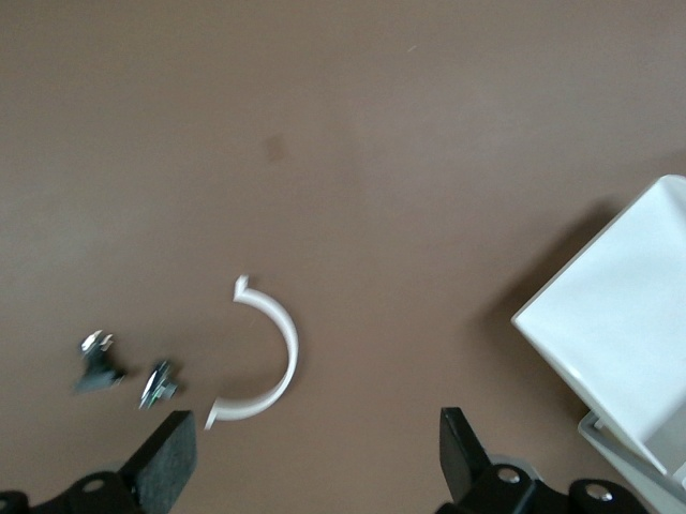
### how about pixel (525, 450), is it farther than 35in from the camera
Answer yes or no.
No.

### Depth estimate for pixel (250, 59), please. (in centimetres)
Its depth is about 51.1cm.

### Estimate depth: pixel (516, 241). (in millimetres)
The camera is 558mm from pixel (516, 241).

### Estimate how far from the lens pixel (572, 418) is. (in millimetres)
It's roughly 587mm from the lens.

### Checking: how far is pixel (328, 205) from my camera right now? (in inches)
The camera is 21.0in from pixel (328, 205).

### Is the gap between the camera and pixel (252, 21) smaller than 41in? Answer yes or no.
Yes.

